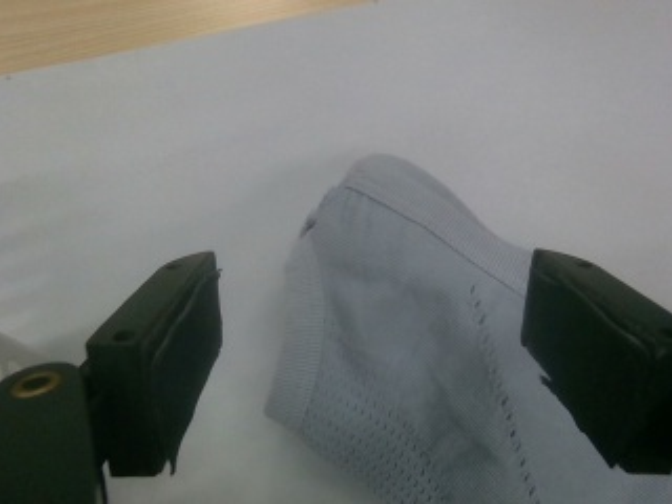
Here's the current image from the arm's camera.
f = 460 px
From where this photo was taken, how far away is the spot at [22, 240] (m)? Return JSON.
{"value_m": 0.190}

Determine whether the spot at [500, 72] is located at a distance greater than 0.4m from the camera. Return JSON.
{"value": false}

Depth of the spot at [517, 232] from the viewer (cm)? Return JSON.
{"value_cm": 23.2}

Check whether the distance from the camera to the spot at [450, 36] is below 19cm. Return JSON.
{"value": false}

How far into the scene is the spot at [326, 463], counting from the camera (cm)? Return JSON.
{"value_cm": 18.2}

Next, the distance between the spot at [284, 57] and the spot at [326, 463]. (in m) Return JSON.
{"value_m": 0.200}

